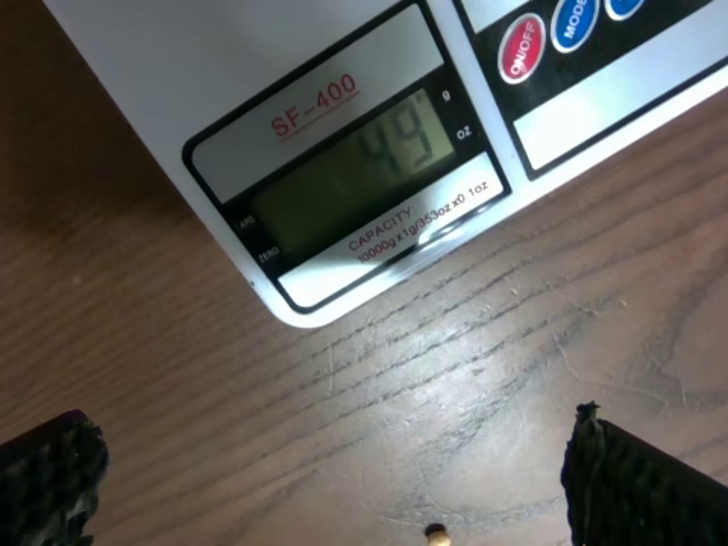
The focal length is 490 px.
Measured in the wrist cam image, the white rounded-rectangular digital scale at <357, 126>'s vertical distance from the end effector's aim line is 5.1 cm up.
To be level with the white rounded-rectangular digital scale at <357, 126>, the gripper must still advance 5.5 cm.
The display at <310, 205> is located 6.2 cm from the end effector's fingertips.
The side offset from the fingertips to the white rounded-rectangular digital scale at <357, 126> works out to 0.6 cm to the right.
